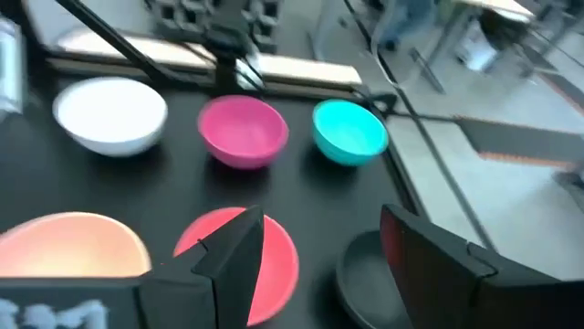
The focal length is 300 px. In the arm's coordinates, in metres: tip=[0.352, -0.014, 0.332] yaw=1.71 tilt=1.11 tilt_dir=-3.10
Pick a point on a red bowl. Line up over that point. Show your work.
Red bowl: at (280, 263)
Going straight down, the gripper lands: below the picture
Error right in the picture ≈ 0.031 m
Error up in the picture ≈ 0.112 m
Picture right, in the arm's axes = (cos(yaw), sin(yaw)) = (cos(1.71), sin(1.71)) = (-0.139, 0.990)
Picture up, in the arm's axes = (-sin(yaw), cos(yaw)) = (-0.990, -0.139)
Move = error right · picture right + error up · picture up = 0.031 · (-0.139, 0.990) + 0.112 · (-0.990, -0.139) = (-0.115, 0.015) m
New position = tip + move = (0.352, -0.014) + (-0.115, 0.015) = (0.237, 0.001) m
Length of the move = √((-0.115)² + 0.015²) = 0.116 m
Lined up before the move (within 0.02 m)? 0.116 ≥ 0.02, so no
